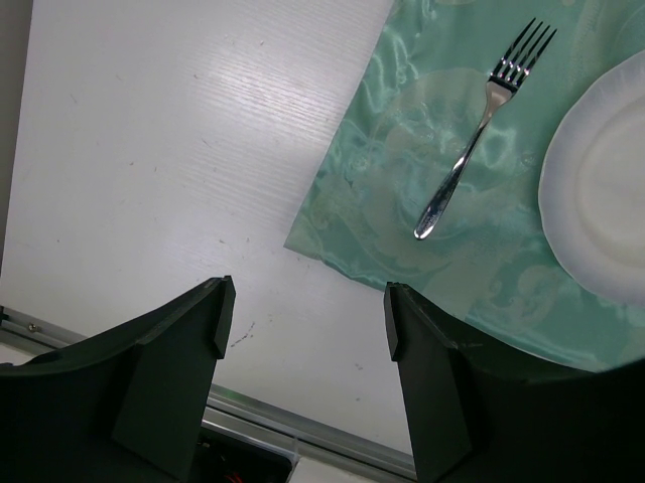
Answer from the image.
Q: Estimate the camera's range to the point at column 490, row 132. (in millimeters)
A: 330 millimetres.
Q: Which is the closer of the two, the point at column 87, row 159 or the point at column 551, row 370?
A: The point at column 551, row 370.
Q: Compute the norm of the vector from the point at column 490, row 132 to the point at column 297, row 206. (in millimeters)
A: 178 millimetres.
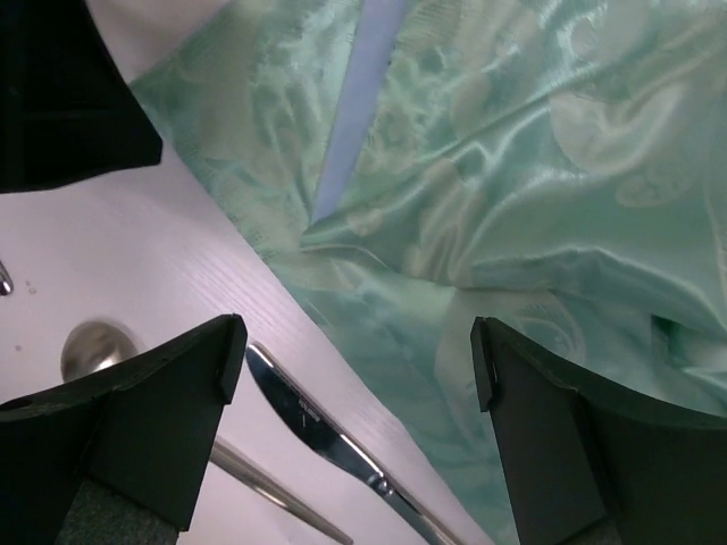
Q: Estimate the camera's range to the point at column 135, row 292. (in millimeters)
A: 255 millimetres.
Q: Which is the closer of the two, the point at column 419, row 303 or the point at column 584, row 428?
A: The point at column 584, row 428.
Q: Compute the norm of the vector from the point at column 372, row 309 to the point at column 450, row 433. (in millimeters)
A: 79 millimetres.
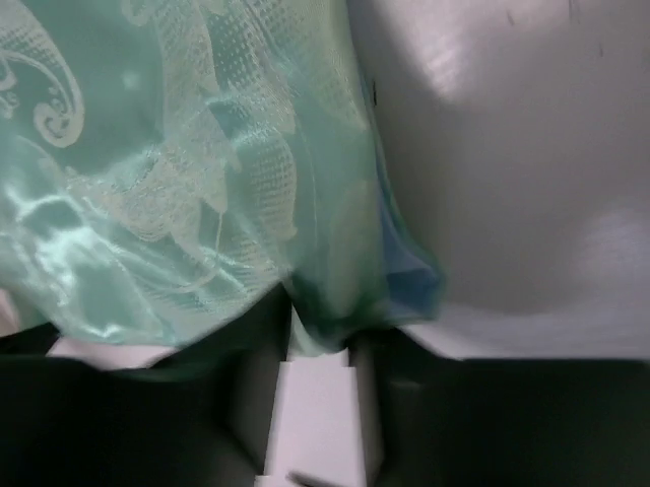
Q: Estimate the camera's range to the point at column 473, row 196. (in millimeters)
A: 99 millimetres.
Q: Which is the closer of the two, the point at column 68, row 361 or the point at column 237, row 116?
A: The point at column 68, row 361.
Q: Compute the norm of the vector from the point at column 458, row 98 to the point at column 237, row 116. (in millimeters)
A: 65 millimetres.
